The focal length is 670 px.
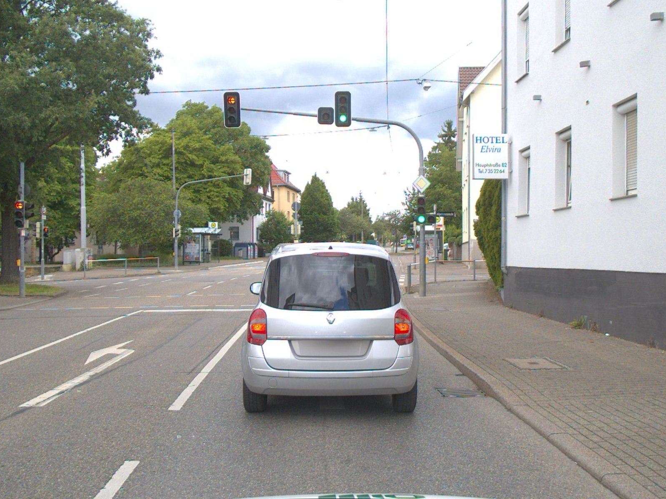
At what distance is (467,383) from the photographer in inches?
308

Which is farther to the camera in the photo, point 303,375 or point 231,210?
point 231,210

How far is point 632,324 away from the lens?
1008 cm

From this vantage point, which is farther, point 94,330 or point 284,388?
point 94,330

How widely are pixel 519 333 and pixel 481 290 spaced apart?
1061 centimetres

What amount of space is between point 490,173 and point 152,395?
10638mm

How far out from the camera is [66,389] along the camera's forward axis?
7.37 meters

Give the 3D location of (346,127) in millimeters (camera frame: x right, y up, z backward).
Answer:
(425, 3589, -20797)

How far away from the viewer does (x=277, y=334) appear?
583cm

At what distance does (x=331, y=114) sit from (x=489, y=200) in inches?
233

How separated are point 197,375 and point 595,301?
22.4ft

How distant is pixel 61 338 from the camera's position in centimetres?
1211

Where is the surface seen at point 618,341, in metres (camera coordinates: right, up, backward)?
(4.22, -1.30, -9.91)

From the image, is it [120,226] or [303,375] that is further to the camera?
[120,226]

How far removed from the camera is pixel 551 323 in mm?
12382

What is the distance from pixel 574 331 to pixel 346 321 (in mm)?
6636

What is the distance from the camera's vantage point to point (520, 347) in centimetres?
979

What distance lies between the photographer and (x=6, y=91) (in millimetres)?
20443

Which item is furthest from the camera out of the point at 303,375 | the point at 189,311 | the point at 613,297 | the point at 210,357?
the point at 189,311

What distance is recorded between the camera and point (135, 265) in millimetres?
48939

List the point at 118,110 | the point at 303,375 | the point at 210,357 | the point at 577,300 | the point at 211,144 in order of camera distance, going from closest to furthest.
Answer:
the point at 303,375 → the point at 210,357 → the point at 577,300 → the point at 118,110 → the point at 211,144

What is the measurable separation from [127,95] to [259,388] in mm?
26563

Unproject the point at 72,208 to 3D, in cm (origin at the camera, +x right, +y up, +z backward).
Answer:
(-2203, 335, -5698)
